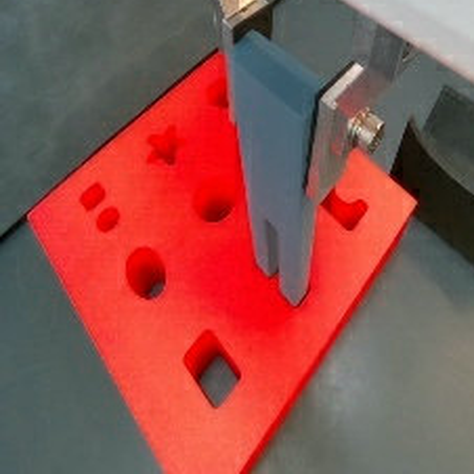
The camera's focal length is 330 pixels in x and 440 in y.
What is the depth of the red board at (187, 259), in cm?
25.3
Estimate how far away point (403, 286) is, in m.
0.283
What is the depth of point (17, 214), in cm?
31.8
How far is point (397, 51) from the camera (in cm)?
9.4
